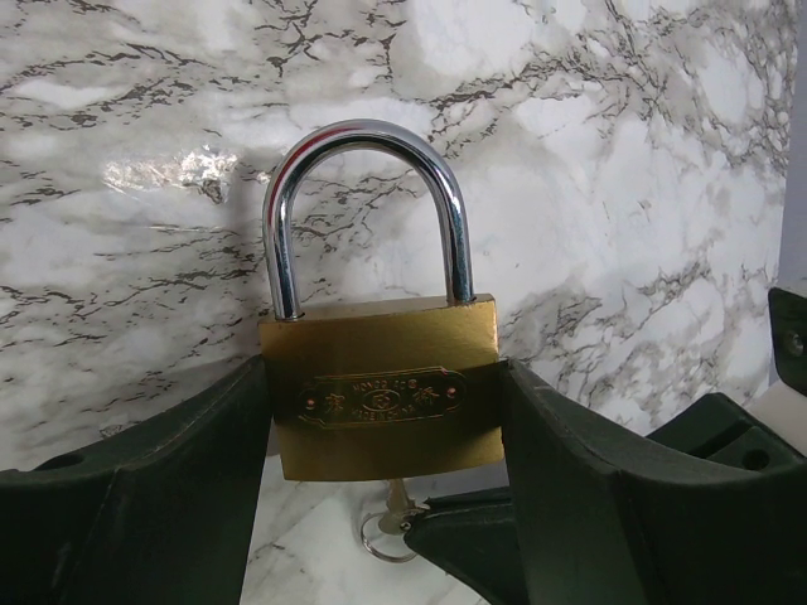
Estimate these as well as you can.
The 3D distance between the brass padlock at (382, 397) and the silver shackle at (348, 135) comes to 0.071 meters.
The longest visible dimension of the brass padlock at (382, 397) is 0.100 meters.
To grasp the brass padlock at (382, 397), the gripper must open about 0.055 meters.
